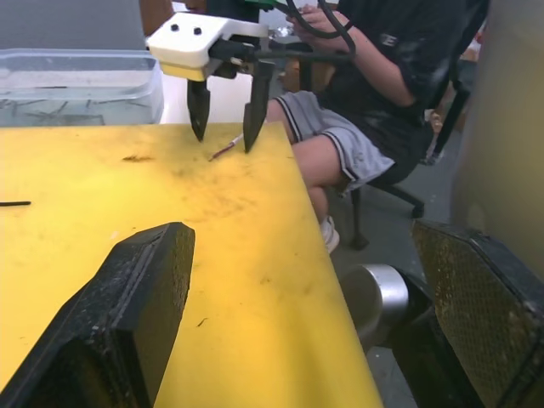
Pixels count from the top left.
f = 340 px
So how far away from us is the point at x=82, y=185 in this picture? I need it in meters. Leave out the unit. -> 0.299
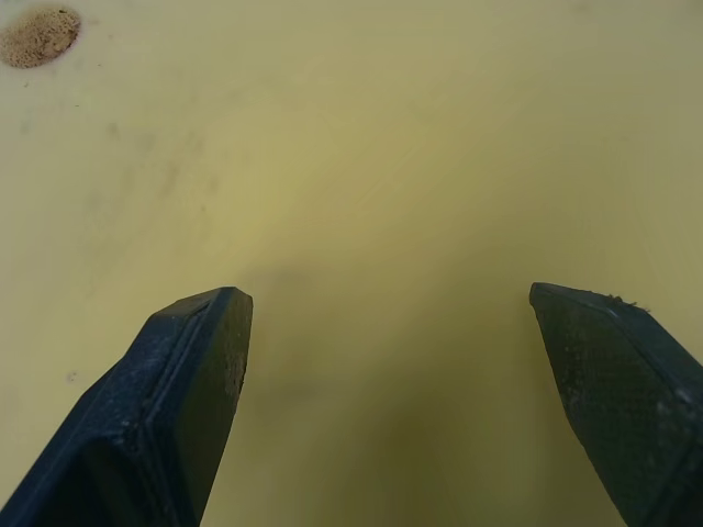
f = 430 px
So how far away from us is the point at x=238, y=227 in this picture? I need it in meters. Leave out the unit. -> 0.126
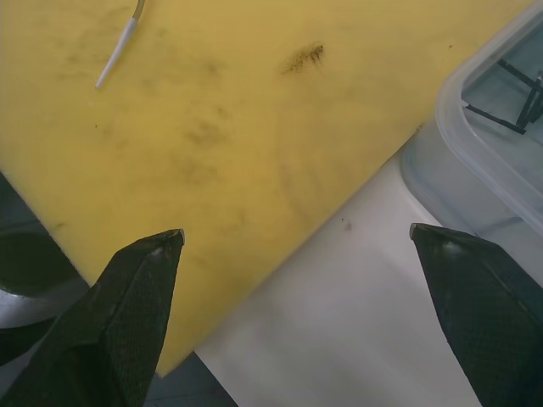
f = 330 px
So how far away from us is the point at x=464, y=312 in this picture? I need it in meters. Leave out the unit. -> 0.075
